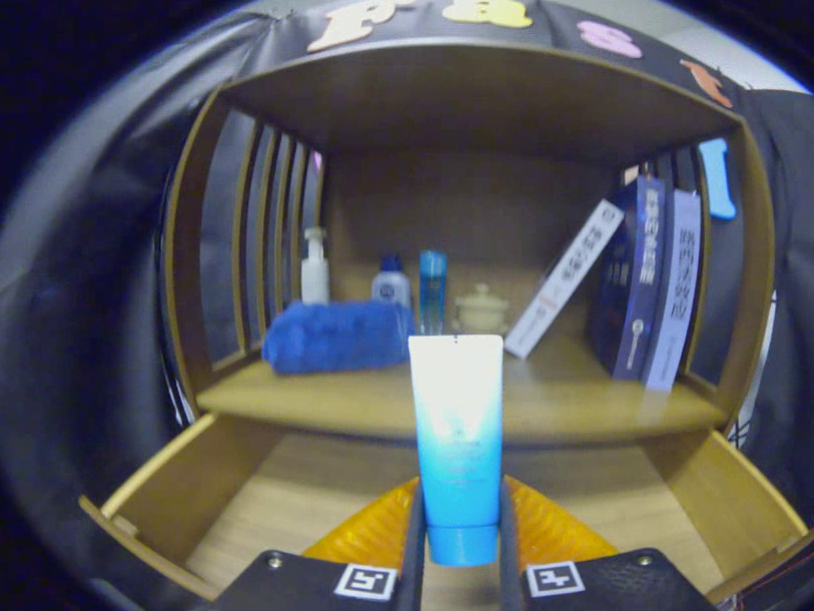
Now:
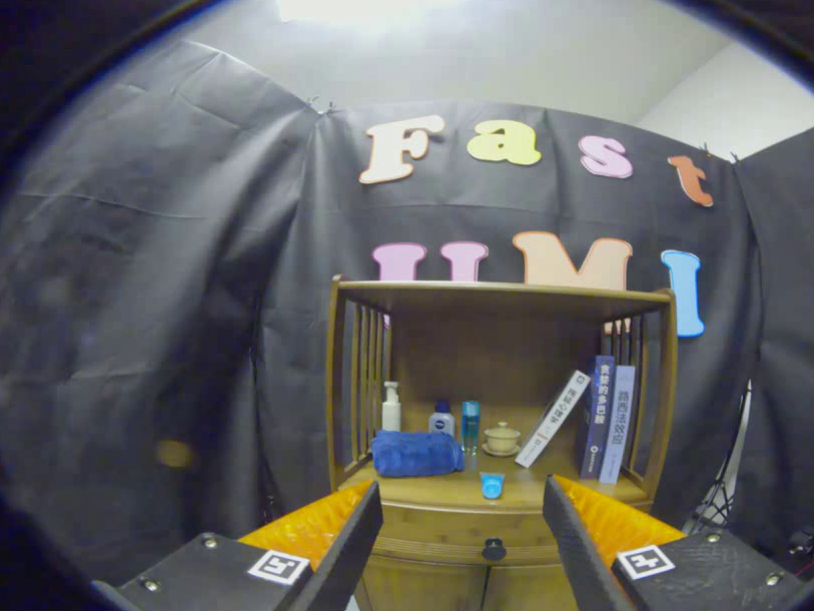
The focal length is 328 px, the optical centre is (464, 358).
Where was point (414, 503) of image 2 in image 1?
[316, 421]
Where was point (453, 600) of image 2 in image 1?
hidden
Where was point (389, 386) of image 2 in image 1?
[312, 236]
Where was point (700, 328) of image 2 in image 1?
[732, 211]
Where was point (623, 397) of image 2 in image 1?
[686, 240]
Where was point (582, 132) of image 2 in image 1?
out of view
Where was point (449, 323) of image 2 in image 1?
[404, 155]
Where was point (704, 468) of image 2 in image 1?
hidden
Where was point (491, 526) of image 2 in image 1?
hidden
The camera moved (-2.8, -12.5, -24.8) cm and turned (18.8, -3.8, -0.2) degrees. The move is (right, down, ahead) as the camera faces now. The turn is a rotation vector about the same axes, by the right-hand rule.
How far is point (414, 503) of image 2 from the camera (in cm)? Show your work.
Same point in image 1: (316, 421)
Lens distortion: too large to triangulate
Depth by eye ≈ 46.1 cm
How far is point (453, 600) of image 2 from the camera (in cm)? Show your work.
Same point in image 1: hidden, so can't triangulate
Depth by eye ≈ 44.6 cm
